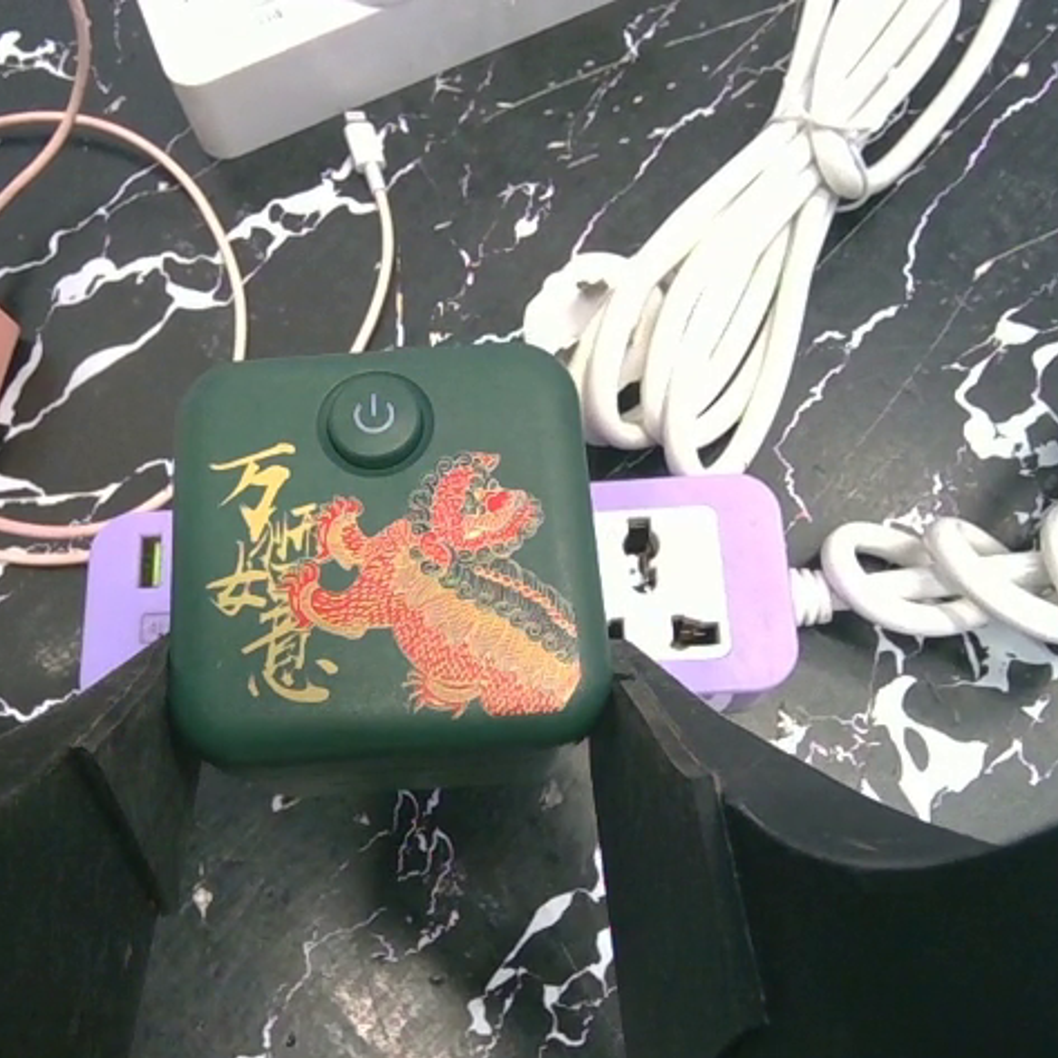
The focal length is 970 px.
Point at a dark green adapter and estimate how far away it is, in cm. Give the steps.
Location: (385, 580)
Endpoints: (173, 585), (595, 554)
Size in pixels = √((595 - 173)² + (585 - 554)²) = 423 px
Actual size ≈ 5.4 cm
Distance = focal length × actual size / size in pixels = 970 × 5.4 / 423 = 12.4 cm
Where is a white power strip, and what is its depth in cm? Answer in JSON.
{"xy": [271, 61], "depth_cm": 26.6}
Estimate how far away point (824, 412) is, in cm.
24.8
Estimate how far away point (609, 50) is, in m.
0.287
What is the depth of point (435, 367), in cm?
13.3
